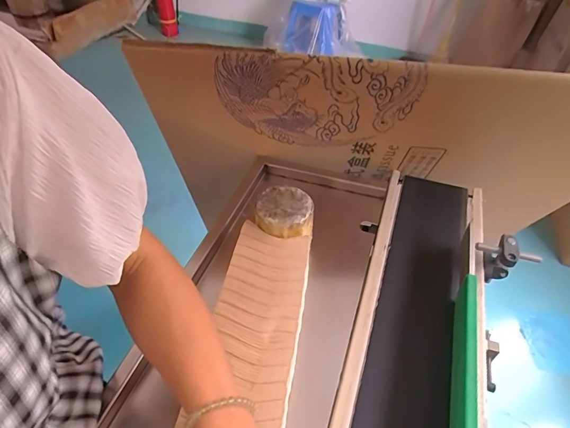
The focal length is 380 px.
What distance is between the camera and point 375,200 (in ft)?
2.22

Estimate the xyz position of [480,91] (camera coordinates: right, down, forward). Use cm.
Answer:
(26.3, -16.5, 51.2)

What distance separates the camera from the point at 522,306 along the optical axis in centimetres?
160.3

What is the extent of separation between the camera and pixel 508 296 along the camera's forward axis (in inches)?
64.66

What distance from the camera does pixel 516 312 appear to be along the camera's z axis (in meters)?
1.60

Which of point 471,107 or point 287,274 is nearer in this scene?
point 287,274

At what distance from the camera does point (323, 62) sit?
0.50 m

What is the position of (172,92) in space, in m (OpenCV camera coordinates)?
(-0.178, -0.191, 0.600)

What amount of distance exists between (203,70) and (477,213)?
54.0 cm

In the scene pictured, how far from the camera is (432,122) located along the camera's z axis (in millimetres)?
602

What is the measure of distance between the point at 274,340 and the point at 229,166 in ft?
1.48

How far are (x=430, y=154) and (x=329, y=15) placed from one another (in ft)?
5.62

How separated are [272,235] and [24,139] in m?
0.34

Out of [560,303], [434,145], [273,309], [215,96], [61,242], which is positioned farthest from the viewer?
[560,303]

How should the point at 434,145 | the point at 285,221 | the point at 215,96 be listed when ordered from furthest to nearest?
the point at 434,145
the point at 215,96
the point at 285,221

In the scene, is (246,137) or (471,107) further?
(246,137)

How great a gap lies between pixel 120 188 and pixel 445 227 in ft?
1.69

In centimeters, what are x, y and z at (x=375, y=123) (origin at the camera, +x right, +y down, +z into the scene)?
(14.6, -14.6, 61.2)

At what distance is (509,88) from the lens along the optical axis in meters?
0.50

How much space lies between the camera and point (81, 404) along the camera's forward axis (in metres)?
0.38

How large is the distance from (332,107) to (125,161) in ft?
1.21

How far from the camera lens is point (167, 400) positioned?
2.003ft
